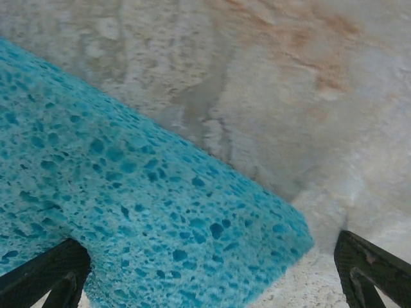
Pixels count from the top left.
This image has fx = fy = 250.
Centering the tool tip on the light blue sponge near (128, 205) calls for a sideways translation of 1 in to the left.
